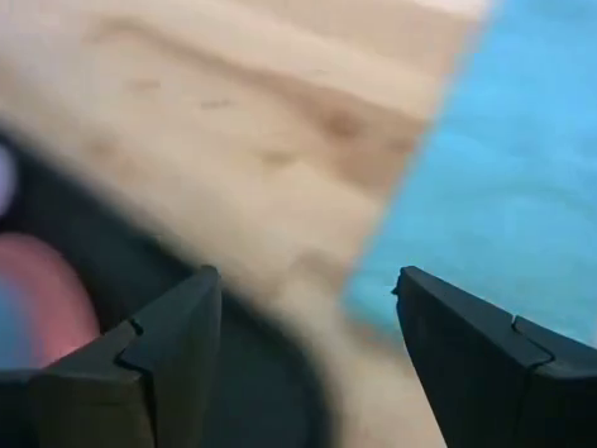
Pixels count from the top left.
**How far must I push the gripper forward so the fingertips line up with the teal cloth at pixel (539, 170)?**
15 cm

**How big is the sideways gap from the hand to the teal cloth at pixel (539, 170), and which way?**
right 15 cm

